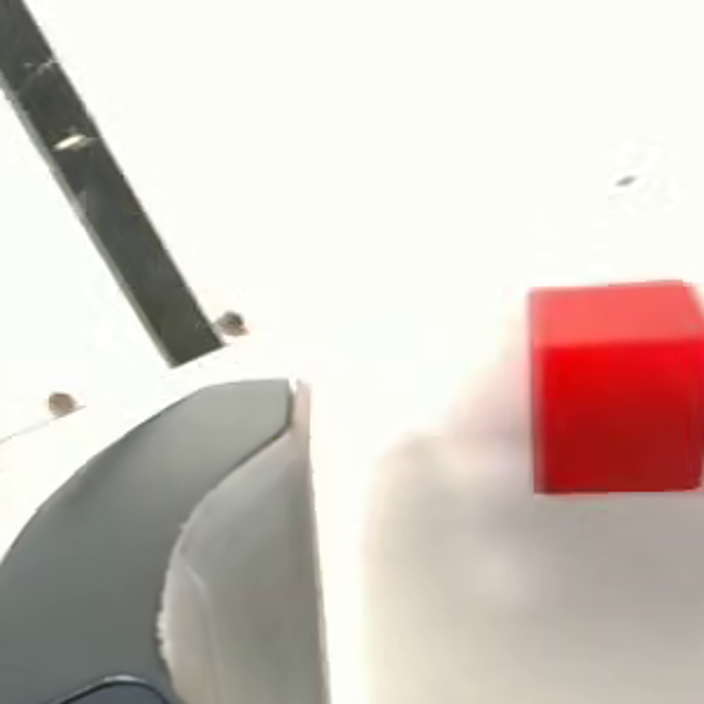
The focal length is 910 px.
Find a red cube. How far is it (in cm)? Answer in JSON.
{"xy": [623, 355], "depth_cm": 20.1}
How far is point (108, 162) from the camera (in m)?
0.245
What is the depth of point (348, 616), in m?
0.308
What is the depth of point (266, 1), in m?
0.217
